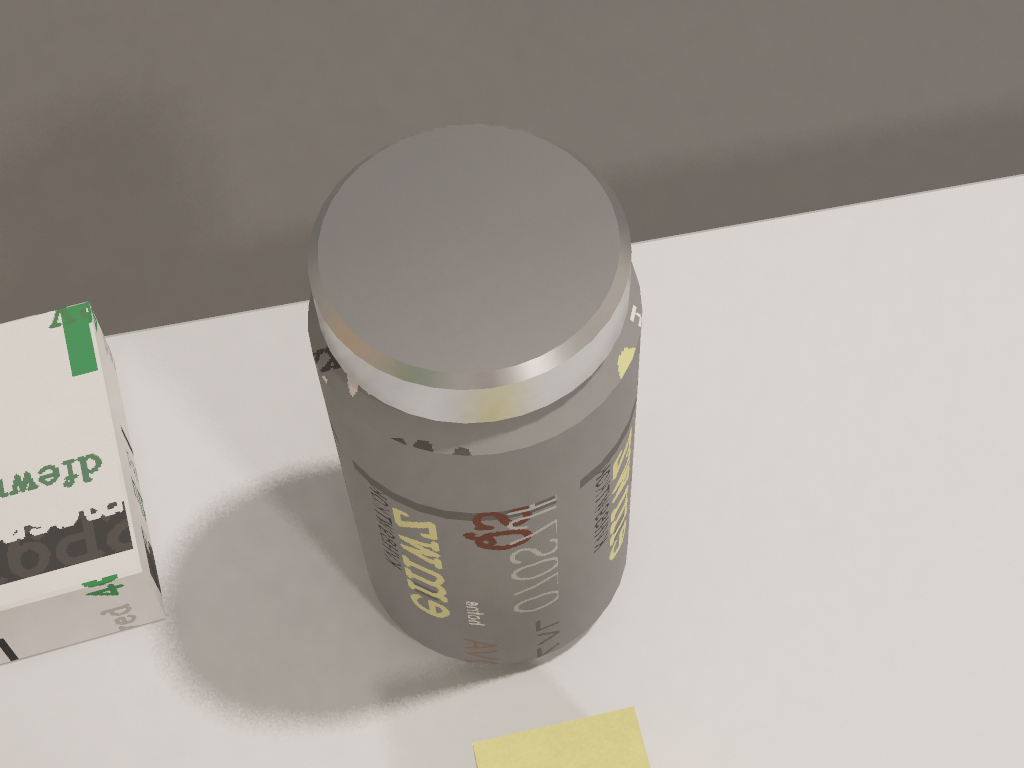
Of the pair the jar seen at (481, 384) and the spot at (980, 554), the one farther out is the spot at (980, 554).
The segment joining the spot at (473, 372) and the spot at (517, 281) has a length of 1.9 cm.
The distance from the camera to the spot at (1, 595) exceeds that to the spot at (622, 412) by 5.4 cm.
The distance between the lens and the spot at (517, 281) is 28.3 cm.
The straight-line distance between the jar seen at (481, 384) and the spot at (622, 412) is 4.2 cm.
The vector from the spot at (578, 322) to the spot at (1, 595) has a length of 15.7 cm.
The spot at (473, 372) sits 27.4 cm from the camera.
